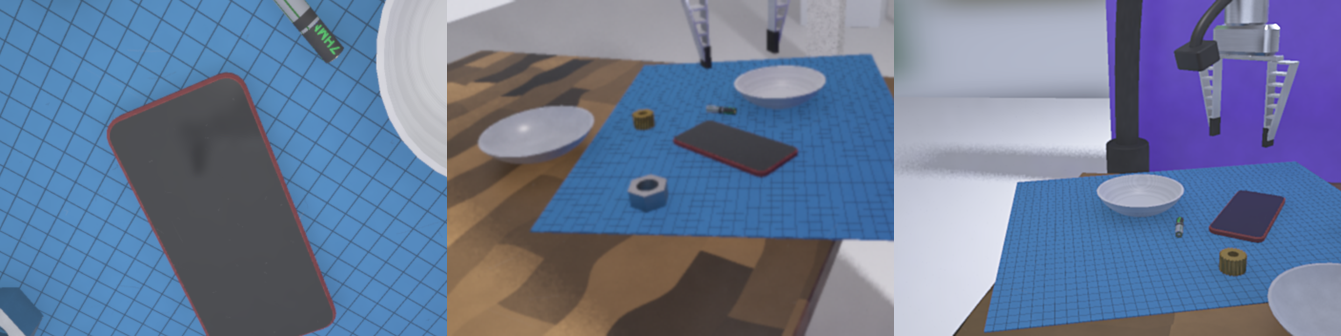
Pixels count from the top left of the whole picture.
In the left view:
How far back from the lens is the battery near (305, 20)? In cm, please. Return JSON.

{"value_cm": 19.8}

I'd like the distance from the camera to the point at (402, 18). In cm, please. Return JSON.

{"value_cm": 19.2}

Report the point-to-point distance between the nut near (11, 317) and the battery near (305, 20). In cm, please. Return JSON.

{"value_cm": 21.1}

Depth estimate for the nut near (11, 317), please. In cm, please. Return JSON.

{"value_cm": 24.2}

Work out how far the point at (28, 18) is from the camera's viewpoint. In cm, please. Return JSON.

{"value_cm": 21.2}

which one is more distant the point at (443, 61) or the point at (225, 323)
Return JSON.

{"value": "point at (225, 323)"}

